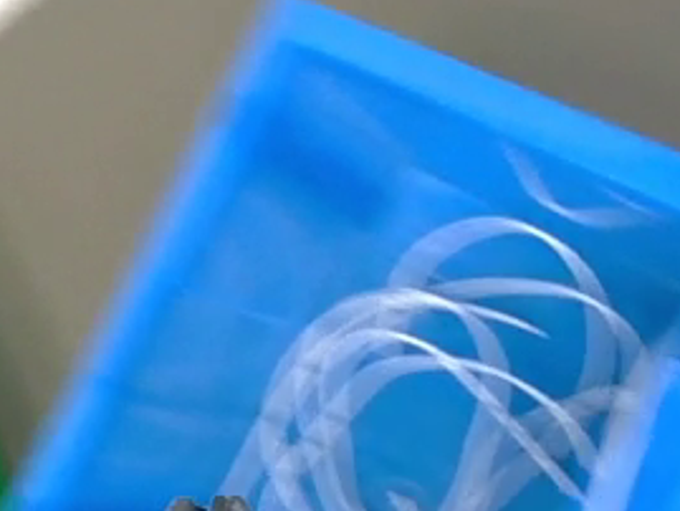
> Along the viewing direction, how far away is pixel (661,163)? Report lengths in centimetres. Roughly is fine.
24
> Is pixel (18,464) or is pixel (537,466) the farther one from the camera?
pixel (18,464)
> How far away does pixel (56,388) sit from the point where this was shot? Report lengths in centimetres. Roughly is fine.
43
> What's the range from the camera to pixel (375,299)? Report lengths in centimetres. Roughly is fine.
37
